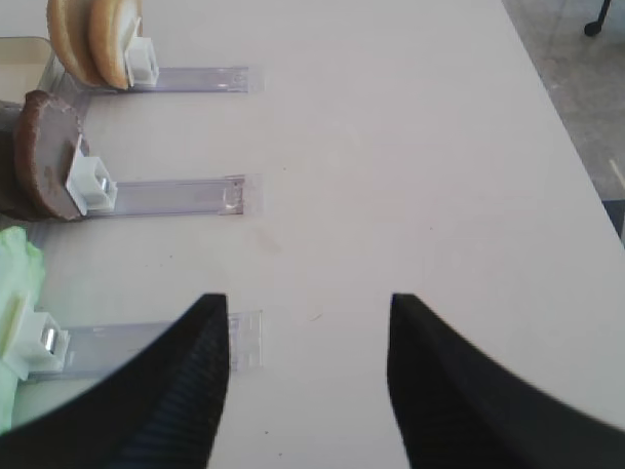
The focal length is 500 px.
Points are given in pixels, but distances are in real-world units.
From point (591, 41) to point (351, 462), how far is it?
2306 millimetres

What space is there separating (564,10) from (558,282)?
2.305 metres

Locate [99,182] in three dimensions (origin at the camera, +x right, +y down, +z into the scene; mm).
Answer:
(-162, -40, 381)

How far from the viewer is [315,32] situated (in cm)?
54.1

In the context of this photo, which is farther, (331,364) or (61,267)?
(61,267)

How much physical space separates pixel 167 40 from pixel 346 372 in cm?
39.6

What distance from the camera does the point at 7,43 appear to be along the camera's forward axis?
0.481 meters

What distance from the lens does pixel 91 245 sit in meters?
0.375

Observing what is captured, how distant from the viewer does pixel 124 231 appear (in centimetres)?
38.3

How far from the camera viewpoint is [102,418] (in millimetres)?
68

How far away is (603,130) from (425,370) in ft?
6.487

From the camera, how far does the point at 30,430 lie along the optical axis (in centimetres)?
6.5

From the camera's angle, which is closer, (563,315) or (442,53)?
(563,315)

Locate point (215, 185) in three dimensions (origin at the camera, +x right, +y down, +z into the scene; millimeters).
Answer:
(-80, -41, 412)

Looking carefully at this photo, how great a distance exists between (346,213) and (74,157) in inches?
8.14

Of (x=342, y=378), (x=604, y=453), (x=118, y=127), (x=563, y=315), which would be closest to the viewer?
(x=604, y=453)

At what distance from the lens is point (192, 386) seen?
8.9 cm

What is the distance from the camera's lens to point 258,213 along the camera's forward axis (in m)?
0.396

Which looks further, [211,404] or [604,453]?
[211,404]

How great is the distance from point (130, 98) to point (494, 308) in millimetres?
368

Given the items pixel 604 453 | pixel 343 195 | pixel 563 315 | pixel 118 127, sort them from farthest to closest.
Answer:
pixel 118 127 → pixel 343 195 → pixel 563 315 → pixel 604 453

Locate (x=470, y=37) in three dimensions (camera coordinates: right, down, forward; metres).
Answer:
(0.170, -0.212, 0.539)

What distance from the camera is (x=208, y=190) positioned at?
0.409 m
